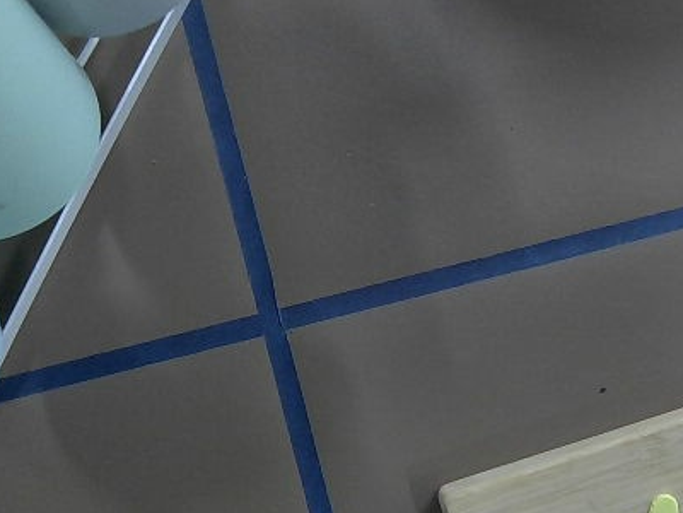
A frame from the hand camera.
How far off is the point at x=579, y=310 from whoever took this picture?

13.9 inches from the camera.

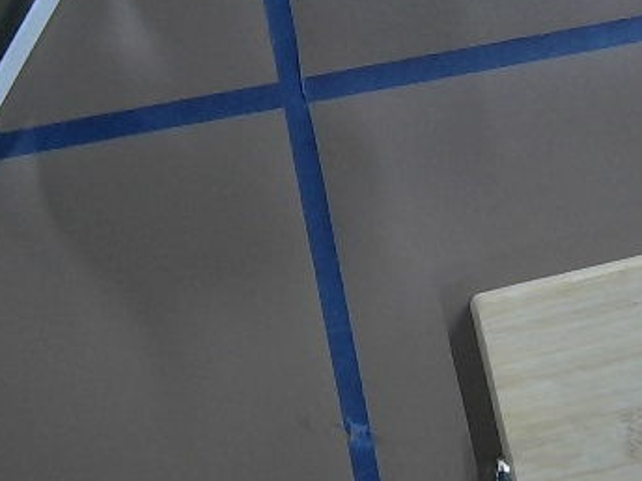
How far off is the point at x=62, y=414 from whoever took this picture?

13.7 inches from the camera.

